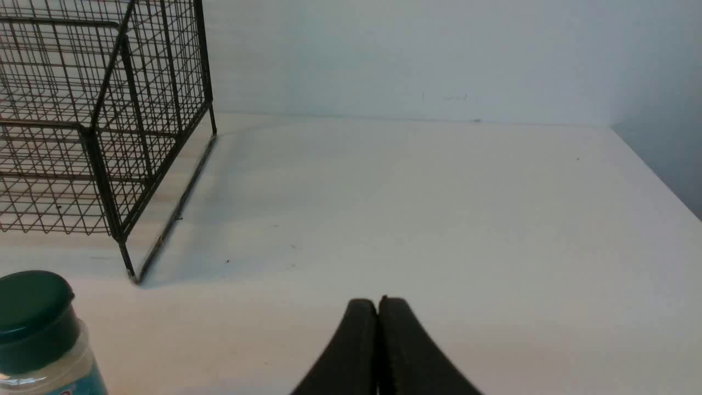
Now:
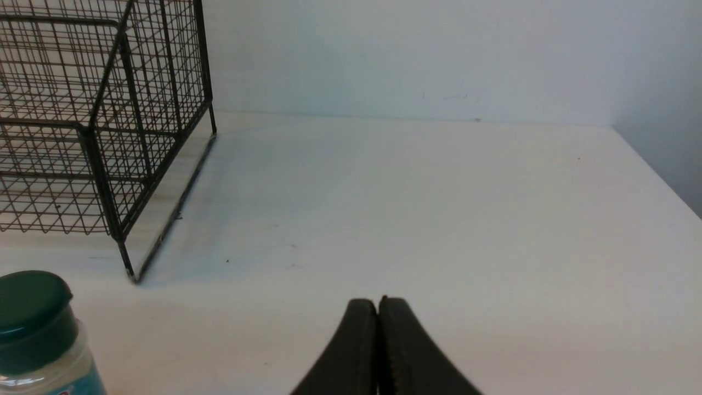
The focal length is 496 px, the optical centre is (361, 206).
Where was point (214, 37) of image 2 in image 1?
[214, 38]
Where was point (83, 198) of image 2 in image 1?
[84, 199]
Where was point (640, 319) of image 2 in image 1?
[639, 318]
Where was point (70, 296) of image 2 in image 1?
[72, 296]
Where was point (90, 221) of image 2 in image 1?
[91, 222]
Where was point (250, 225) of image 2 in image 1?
[250, 226]
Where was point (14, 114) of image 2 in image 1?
[15, 115]
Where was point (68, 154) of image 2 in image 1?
[69, 155]
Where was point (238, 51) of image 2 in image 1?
[238, 53]
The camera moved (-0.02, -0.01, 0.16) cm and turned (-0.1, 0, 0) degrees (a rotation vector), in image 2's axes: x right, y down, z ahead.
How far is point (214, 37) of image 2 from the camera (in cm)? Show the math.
Match in image 1: (214, 38)
Lens distortion: small
Without the rotation = (214, 38) rotated by (0.1, 0, 0) degrees = (214, 37)
Disparity in x = 214 - 214 = 0 px, too small to triangulate
Depth by eye: about 53.9 cm
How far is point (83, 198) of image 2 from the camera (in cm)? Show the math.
Match in image 1: (84, 199)
Lens distortion: small
Without the rotation = (84, 199) rotated by (0.1, 0, 0) degrees = (84, 198)
Disparity in x = 84 - 83 = 1 px, too small to triangulate
Depth by eye: about 42.8 cm
